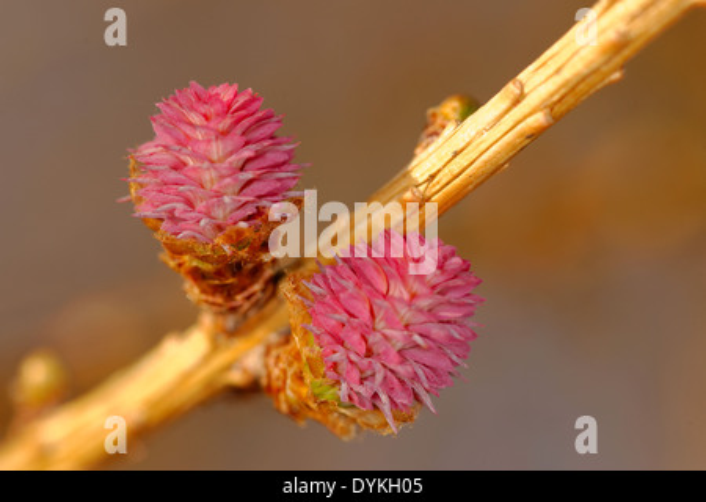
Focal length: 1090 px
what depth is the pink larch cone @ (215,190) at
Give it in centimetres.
Somewhere near 6.0 centimetres.
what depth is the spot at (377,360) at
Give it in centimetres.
Somewhere near 5.8 centimetres.
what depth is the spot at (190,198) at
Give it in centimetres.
Somewhere near 6.1 centimetres.
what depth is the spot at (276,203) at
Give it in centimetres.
Somewhere near 6.1 centimetres.
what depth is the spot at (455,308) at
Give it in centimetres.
Somewhere near 5.8 centimetres.
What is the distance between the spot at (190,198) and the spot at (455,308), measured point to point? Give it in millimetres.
Around 16 millimetres, point to point.
